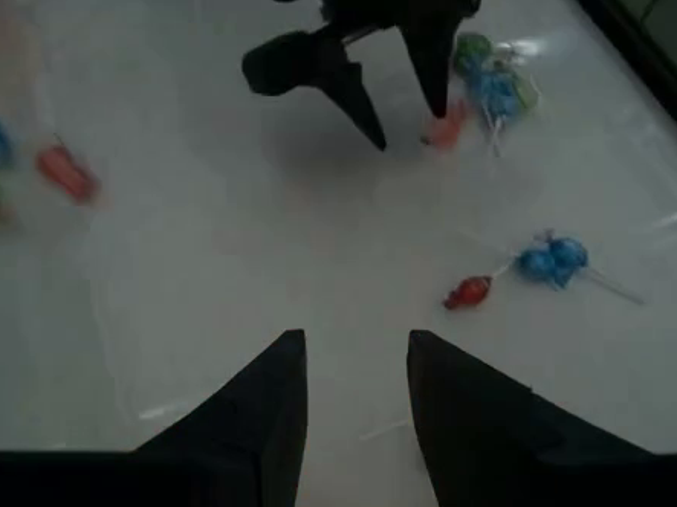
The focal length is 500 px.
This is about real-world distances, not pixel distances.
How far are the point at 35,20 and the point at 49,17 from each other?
1.1 centimetres

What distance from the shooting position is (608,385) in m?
0.33

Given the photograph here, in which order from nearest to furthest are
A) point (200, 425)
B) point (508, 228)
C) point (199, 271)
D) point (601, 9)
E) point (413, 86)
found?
point (200, 425)
point (199, 271)
point (508, 228)
point (413, 86)
point (601, 9)

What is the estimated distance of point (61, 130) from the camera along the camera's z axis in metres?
0.36

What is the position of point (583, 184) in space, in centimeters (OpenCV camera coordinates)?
(19.3, -5.5, 40.2)

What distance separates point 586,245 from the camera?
14.91 inches

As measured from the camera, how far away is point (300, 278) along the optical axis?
33.8cm

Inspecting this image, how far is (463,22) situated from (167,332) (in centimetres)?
37.8

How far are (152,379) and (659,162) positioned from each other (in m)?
0.43

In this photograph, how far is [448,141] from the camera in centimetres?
40.3

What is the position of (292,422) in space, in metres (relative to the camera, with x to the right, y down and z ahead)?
(-0.007, 0.026, 0.076)

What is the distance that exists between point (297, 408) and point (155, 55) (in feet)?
1.32

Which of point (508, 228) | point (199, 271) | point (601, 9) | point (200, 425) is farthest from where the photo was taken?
point (601, 9)

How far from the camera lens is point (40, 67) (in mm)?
386

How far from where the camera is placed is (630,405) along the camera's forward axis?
0.33m

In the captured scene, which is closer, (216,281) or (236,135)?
(216,281)

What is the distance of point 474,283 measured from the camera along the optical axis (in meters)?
0.34

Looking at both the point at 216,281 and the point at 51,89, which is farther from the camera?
the point at 51,89

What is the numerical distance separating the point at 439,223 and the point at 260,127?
0.16m

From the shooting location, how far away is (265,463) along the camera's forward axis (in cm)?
5.8

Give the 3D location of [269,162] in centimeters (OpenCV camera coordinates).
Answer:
(-5.2, -6.8, 37.4)

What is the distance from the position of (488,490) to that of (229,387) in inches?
1.55

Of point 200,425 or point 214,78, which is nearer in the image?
point 200,425
